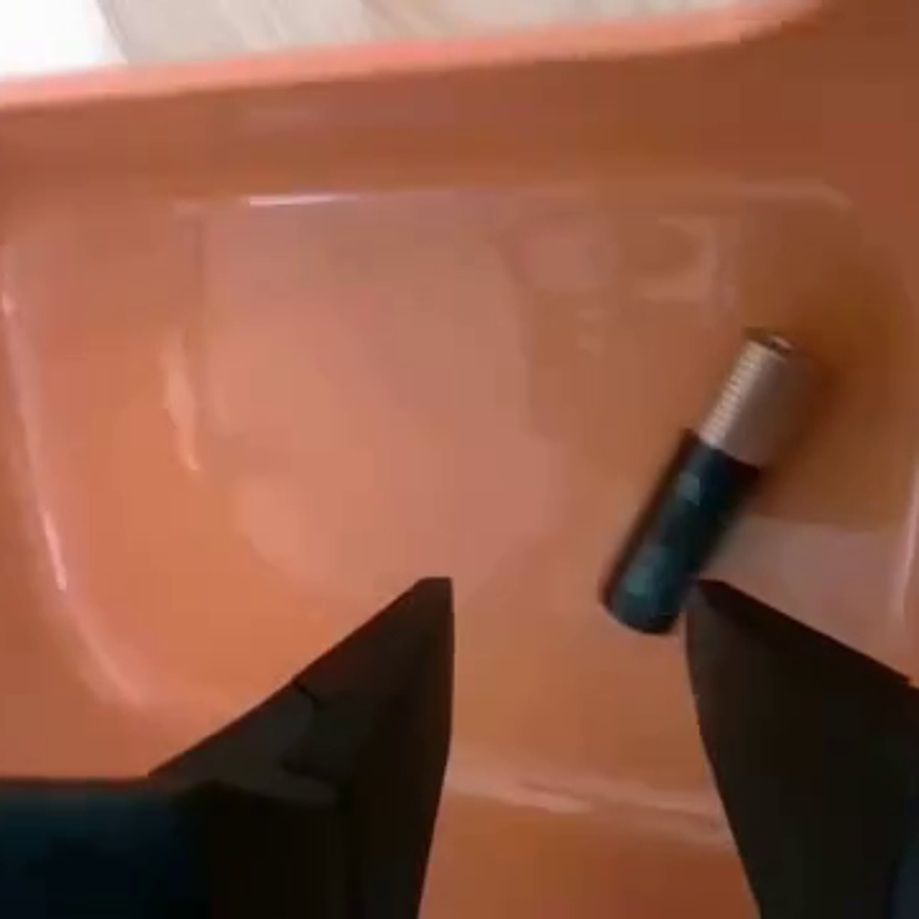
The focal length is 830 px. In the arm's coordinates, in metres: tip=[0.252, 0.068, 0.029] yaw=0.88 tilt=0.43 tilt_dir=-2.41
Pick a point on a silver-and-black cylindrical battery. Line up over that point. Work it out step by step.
Silver-and-black cylindrical battery: pixel (731, 448)
Spot straight below the gripper: (631, 535)
Offset right in the picture: about 0.014 m
Offset up in the picture: about 0.017 m
Picture right, in the arm's axes = (cos(yaw), sin(yaw)) = (cos(0.88), sin(0.88)) = (0.637, 0.771)
Picture up, in the arm's axes = (-sin(yaw), cos(yaw)) = (-0.771, 0.637)
Move = offset right * picture right + offset up * picture up = 0.014 * (0.637, 0.771) + 0.017 * (-0.771, 0.637) = (-0.004, 0.022) m
New position = tip + move = (0.252, 0.068) + (-0.004, 0.022) = (0.248, 0.090) m
Length of the move = sqrt((-0.004)^2 + 0.022^2) = 0.022 m
Lined up before the move (within 0.02 m)? 0.022 >= 0.02, so no
